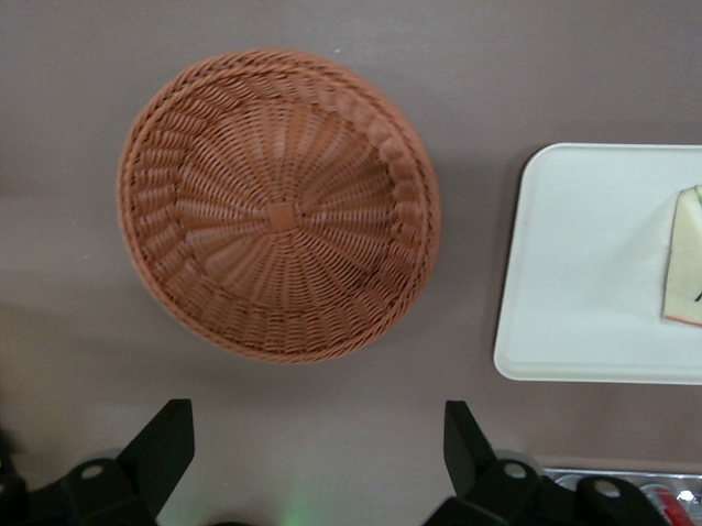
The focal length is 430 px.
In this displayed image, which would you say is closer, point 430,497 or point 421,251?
point 421,251

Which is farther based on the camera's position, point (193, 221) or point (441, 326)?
point (441, 326)

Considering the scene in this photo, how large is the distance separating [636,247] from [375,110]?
0.307m

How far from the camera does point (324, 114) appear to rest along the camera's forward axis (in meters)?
0.389

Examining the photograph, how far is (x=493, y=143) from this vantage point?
403 mm

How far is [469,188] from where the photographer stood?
420 millimetres

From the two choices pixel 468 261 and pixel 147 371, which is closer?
pixel 468 261

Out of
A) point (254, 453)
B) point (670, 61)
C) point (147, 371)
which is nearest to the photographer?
point (670, 61)

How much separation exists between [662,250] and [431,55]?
1.006 ft

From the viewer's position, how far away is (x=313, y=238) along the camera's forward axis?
0.433 m

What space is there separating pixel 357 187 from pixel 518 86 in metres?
0.172

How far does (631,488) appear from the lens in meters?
0.094

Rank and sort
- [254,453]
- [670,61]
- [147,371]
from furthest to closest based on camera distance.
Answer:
[254,453]
[147,371]
[670,61]

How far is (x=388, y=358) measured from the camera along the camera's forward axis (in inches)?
19.64

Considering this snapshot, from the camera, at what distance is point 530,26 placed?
36.7 cm

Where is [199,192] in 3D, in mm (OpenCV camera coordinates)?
(-148, -69, 419)

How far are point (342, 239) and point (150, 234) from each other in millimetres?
186

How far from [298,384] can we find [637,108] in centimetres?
45.5

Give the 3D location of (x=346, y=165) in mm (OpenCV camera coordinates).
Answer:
(-5, -91, 402)

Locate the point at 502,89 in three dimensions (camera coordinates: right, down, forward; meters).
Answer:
(0.137, -0.157, 0.385)

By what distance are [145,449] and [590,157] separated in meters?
0.430

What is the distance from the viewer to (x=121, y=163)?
1.207 feet

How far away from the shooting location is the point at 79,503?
0.091 meters
